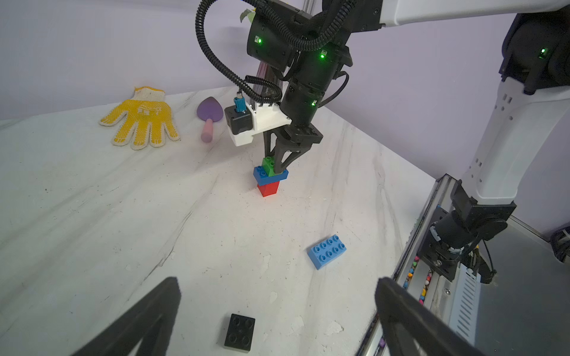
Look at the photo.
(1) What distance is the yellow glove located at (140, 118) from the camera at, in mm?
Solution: roughly 484mm
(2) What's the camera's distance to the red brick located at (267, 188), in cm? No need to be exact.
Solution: roughly 41cm
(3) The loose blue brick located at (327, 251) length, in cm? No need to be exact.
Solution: roughly 7cm
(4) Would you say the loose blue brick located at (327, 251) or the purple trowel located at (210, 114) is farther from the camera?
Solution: the purple trowel
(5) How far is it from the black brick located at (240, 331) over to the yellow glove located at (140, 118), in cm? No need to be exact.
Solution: roughly 49cm
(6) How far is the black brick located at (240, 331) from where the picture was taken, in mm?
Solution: roughly 249mm
